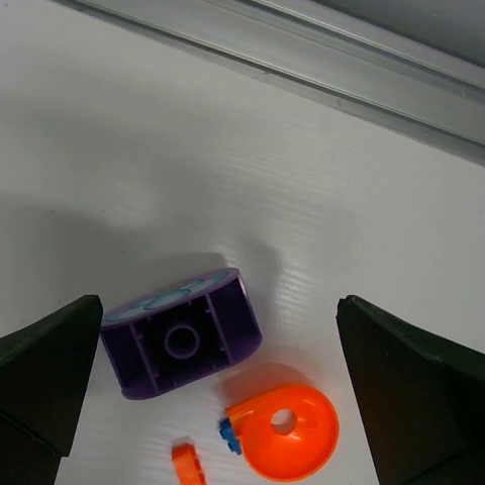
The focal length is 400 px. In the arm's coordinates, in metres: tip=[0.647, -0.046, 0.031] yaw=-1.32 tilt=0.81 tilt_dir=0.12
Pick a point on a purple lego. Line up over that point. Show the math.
Purple lego: pixel (183, 338)
Spot straight below the gripper: (215, 301)
Offset right in the image ~ -0.013 m
Offset up in the image ~ -0.013 m
Image right, in the arm's axes = (cos(yaw), sin(yaw)) = (cos(-1.32), sin(-1.32)) = (0.248, -0.969)
Image up, in the arm's axes = (-sin(yaw), cos(yaw)) = (0.969, 0.248)
Move = offset right * image right + offset up * image up = -0.013 * (0.248, -0.969) + (-0.013) * (0.969, 0.248) = (-0.016, 0.009) m
Target = tip + move = (0.647, -0.046) + (-0.016, 0.009) = (0.631, -0.037) m
Distance to move = sqrt((-0.016)**2 + 0.009**2) = 0.018 m
Lined up before moving (within 0.02 m)? 0.018 < 0.02, so yes
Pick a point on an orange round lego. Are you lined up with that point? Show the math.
Orange round lego: pixel (284, 429)
Spot straight below the gripper: (215, 301)
Offset right in the image ~ 0.038 m
Offset up in the image ~ -0.072 m
Image right, in the arm's axes = (cos(yaw), sin(yaw)) = (cos(-1.32), sin(-1.32)) = (0.248, -0.969)
Image up, in the arm's axes = (-sin(yaw), cos(yaw)) = (0.969, 0.248)
Move = offset right * image right + offset up * image up = 0.038 * (0.248, -0.969) + (-0.072) * (0.969, 0.248) = (-0.060, -0.055) m
Target = tip + move = (0.647, -0.046) + (-0.060, -0.055) = (0.587, -0.101) m
Distance to move = sqrt((-0.060)**2 + (-0.055)**2) = 0.081 m
Lined up (within 0.02 m)? 0.081 >= 0.02, so no
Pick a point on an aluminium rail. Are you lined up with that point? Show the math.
Aluminium rail: pixel (350, 81)
Spot straight below the gripper: (215, 301)
Offset right in the image ~ 0.071 m
Offset up in the image ~ 0.100 m
Image right, in the arm's axes = (cos(yaw), sin(yaw)) = (cos(-1.32), sin(-1.32)) = (0.248, -0.969)
Image up, in the arm's axes = (-sin(yaw), cos(yaw)) = (0.969, 0.248)
Move = offset right * image right + offset up * image up = 0.071 * (0.248, -0.969) + 0.100 * (0.969, 0.248) = (0.115, -0.044) m
Target = tip + move = (0.647, -0.046) + (0.115, -0.044) = (0.762, -0.090) m
Distance to move = sqrt(0.115**2 + (-0.044)**2) = 0.123 m
Lined up (within 0.02 m)? 0.123 >= 0.02, so no
